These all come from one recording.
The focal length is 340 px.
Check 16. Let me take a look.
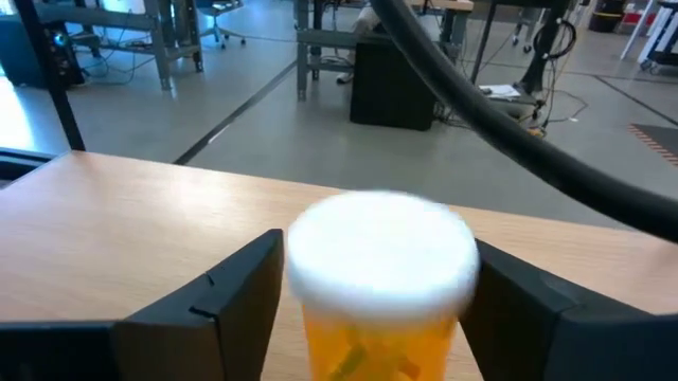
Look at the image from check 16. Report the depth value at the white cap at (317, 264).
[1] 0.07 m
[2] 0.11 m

1

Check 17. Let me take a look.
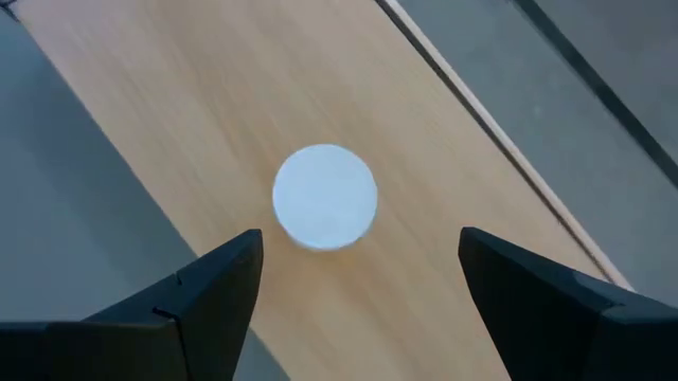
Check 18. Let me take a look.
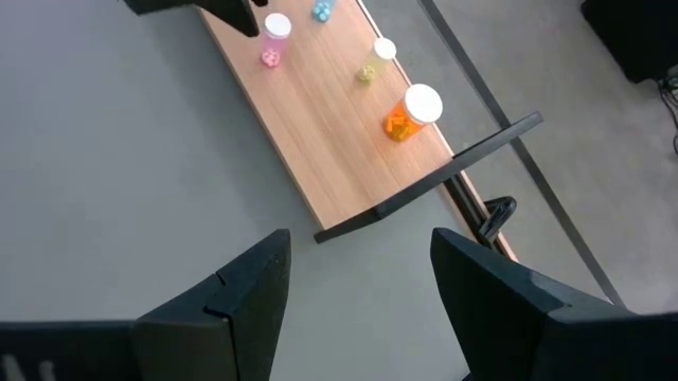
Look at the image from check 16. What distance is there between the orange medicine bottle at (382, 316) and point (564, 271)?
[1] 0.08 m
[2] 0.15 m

2

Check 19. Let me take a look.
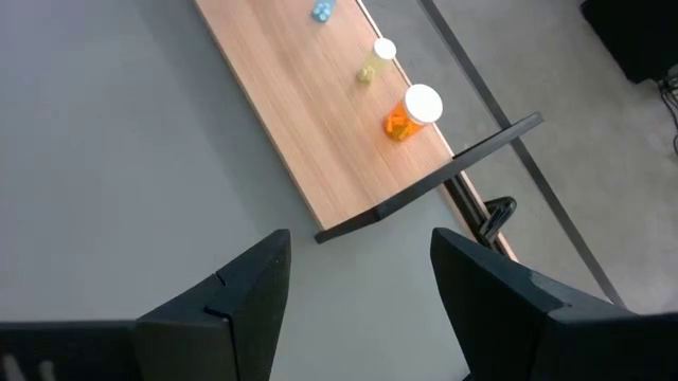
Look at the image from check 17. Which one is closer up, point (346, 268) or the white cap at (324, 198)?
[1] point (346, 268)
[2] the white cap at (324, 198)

2

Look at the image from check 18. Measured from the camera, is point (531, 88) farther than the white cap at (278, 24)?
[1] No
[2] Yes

2

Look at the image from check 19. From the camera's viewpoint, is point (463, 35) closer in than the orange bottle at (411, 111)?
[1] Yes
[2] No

2

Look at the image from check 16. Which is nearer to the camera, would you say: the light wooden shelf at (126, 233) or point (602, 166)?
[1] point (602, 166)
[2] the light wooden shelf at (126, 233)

2

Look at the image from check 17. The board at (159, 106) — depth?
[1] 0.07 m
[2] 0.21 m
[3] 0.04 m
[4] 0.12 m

2

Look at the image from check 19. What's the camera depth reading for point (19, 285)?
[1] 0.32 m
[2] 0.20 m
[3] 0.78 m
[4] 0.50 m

1

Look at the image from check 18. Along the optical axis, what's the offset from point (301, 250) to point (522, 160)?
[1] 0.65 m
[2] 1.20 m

2

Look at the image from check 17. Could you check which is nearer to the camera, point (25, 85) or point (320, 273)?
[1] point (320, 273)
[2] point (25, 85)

1

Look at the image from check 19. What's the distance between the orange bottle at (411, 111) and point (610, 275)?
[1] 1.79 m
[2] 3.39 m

1

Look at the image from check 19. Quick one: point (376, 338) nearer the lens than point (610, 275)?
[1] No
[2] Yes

2

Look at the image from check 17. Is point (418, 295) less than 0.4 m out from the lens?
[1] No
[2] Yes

2

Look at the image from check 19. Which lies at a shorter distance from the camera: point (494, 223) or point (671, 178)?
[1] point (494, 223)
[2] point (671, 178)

1

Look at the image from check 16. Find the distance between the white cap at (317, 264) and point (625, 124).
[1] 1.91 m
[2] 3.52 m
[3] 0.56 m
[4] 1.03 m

2

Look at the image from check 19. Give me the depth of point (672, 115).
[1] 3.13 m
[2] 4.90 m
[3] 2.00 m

3

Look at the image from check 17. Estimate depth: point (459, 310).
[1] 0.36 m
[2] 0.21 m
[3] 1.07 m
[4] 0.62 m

2

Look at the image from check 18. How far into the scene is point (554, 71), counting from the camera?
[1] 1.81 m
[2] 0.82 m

1

